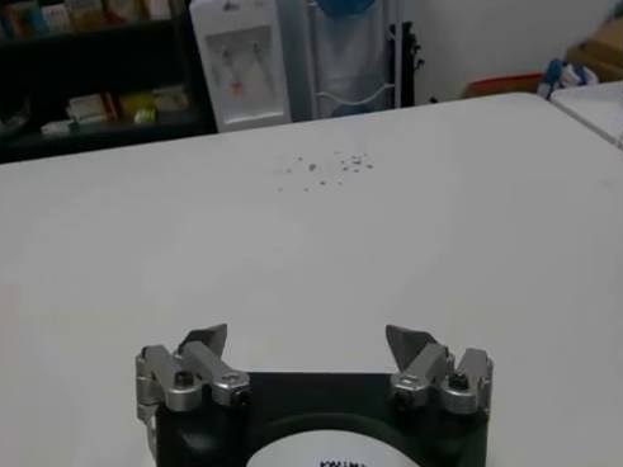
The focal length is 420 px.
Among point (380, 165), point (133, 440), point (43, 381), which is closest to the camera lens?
point (133, 440)

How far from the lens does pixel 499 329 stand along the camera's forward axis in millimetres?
294

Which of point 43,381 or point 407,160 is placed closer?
point 43,381

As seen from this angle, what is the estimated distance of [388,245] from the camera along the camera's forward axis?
0.38 metres

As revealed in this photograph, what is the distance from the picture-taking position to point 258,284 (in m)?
0.35

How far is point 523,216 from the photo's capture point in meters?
0.39

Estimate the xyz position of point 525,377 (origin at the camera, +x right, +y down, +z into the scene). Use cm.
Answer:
(13.2, 8.9, 26.3)

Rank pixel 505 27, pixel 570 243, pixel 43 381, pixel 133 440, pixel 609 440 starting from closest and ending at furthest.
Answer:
pixel 609 440
pixel 133 440
pixel 43 381
pixel 570 243
pixel 505 27

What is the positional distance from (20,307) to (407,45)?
176.7 centimetres

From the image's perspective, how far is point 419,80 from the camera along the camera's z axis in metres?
1.96

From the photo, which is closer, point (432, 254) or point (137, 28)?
point (432, 254)

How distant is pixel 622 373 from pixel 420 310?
0.403ft

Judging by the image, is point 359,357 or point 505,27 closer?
point 359,357

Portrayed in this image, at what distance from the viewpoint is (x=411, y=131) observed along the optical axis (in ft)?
1.86

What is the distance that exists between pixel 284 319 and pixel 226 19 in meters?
1.37

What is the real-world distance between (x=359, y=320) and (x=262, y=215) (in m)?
0.18

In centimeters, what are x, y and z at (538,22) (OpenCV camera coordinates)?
(98.6, -91.9, 185.9)

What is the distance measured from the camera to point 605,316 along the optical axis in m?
0.29

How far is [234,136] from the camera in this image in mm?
623

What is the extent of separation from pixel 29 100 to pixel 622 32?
8.319 ft

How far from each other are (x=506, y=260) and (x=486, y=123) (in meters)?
0.28

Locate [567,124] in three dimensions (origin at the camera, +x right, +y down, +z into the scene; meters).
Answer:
(0.317, -0.134, 0.531)

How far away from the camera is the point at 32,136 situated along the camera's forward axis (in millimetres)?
1713
